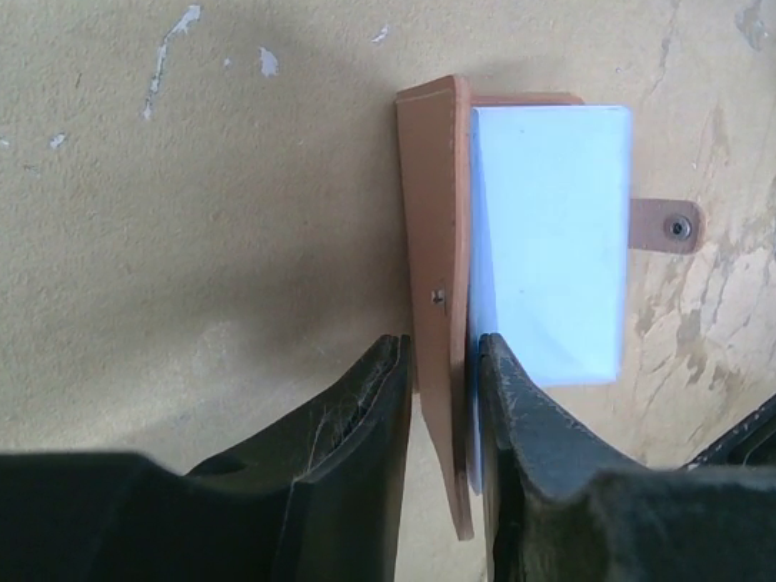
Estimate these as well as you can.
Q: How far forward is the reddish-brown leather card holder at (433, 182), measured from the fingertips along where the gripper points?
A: 35mm.
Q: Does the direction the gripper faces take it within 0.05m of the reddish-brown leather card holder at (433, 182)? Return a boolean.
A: True
